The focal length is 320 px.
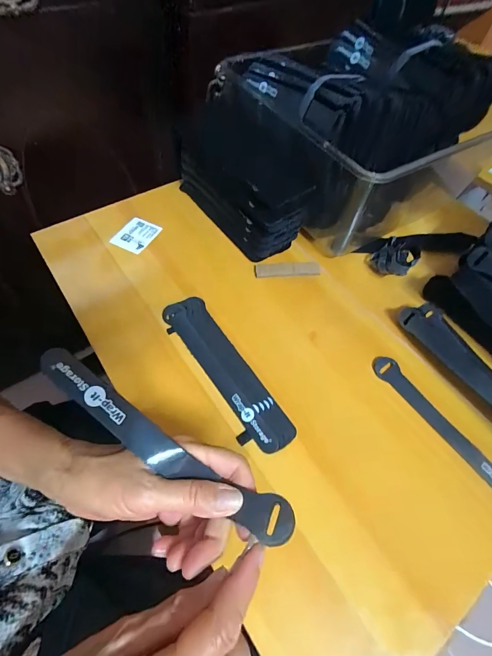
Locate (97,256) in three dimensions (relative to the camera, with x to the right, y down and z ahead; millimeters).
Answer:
(-201, -96, 431)

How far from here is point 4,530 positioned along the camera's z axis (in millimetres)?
248

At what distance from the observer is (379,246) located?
18.11 inches

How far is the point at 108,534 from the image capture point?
1.430ft

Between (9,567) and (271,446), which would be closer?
(9,567)

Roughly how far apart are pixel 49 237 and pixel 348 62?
0.493 m

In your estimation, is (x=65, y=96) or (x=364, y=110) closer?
(x=364, y=110)

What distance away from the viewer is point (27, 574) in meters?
0.230

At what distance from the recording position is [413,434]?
0.357 metres

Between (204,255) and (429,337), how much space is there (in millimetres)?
318

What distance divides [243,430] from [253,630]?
0.149 meters

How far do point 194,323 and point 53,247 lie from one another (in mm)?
229

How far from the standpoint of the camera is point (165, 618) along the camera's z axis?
6.74 inches

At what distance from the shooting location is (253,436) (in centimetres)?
31.4

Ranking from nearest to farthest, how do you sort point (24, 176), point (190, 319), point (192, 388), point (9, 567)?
point (9, 567), point (192, 388), point (190, 319), point (24, 176)

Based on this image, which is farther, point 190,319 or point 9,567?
point 190,319

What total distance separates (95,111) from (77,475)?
0.541 m

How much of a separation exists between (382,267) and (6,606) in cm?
49.8

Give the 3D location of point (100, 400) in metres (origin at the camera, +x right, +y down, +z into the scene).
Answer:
(-0.094, 0.047, 0.206)

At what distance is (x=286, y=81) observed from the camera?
1.342ft

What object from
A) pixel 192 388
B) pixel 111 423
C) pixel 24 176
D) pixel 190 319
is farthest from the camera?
pixel 24 176

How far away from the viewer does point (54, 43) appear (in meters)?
0.400

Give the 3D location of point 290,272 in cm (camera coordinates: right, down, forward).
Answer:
(6.0, -7.4, 42.8)
